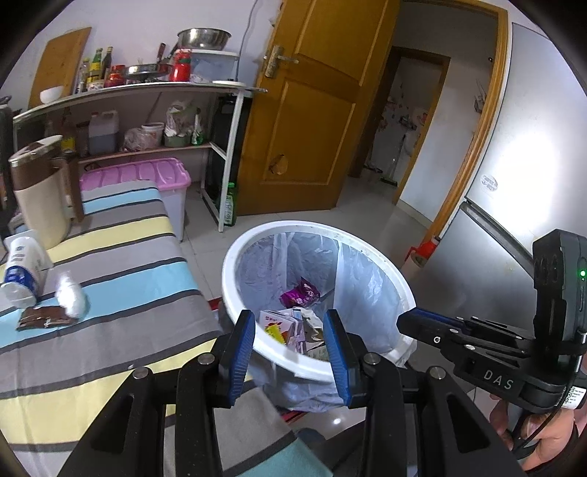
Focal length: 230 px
What distance separates pixel (429, 203) from the camera? I need it in cm. A rough figure will do. Answer: 206 cm
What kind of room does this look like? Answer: It looks like a kitchen with a striped table, metal shelves and an open door.
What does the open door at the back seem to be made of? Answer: The door seems to be made of wood.
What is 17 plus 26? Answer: It's 43
distance camera the purple wrapper @ (303, 294)
I need it in cm. A rough figure will do. Answer: 38 cm
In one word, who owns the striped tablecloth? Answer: Unknown
